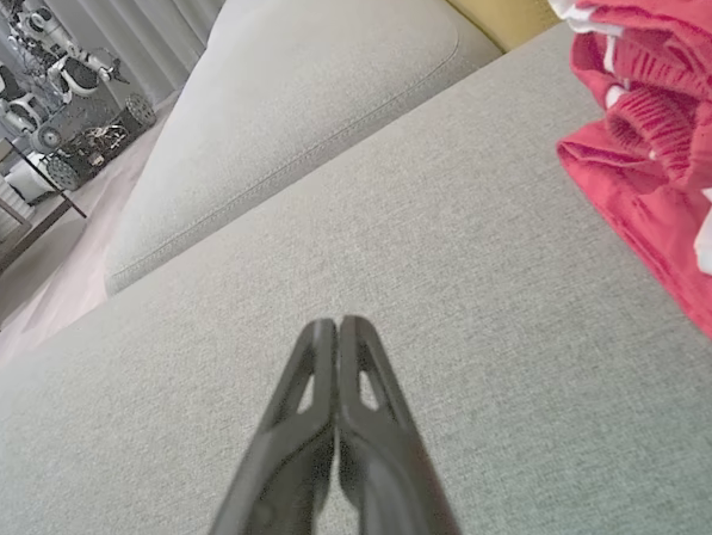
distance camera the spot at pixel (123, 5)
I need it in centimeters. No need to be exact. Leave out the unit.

347

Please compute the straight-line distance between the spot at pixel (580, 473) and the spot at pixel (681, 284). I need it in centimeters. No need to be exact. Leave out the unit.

7

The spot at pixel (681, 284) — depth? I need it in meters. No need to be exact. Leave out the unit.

0.20

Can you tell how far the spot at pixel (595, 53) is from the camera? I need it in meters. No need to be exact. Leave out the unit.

0.26

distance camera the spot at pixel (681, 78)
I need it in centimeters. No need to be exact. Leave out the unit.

19

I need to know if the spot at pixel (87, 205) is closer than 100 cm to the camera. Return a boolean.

false

